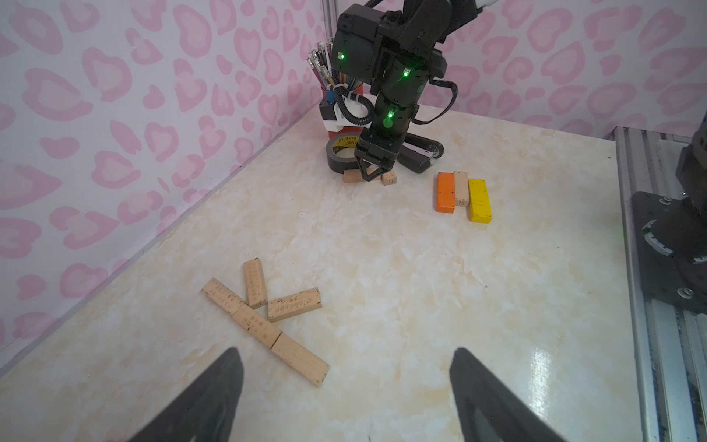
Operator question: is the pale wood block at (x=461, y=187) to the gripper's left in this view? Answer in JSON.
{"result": false}
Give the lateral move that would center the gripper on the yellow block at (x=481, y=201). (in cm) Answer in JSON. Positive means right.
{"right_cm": 23.6}
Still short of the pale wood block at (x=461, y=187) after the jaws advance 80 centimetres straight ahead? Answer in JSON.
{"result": false}
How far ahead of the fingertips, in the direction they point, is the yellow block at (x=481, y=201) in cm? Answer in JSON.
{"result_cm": 33.7}
